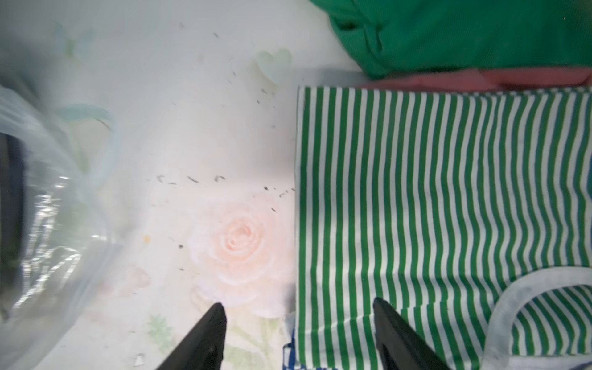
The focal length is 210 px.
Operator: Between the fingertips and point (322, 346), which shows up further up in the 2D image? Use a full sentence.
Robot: The fingertips are further up in the 2D image.
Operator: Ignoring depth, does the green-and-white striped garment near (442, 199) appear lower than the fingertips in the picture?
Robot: No.
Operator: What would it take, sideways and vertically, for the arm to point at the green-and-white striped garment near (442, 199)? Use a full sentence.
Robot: The gripper is lined up with the green-and-white striped garment once it moves 11.5 cm to the right and 0.7 cm up.
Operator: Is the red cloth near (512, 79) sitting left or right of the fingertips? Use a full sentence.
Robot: The red cloth is positioned to the gripper's right.
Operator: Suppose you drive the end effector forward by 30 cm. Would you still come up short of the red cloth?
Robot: no
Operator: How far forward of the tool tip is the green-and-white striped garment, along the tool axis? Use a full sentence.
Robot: The green-and-white striped garment lies ahead of the gripper tips, along the gripper axis, by 8.3 cm.
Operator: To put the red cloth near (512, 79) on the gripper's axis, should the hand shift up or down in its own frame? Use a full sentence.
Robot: In the gripper frame, pointing straight at the red cloth near (512, 79) requires the gripper to move up.
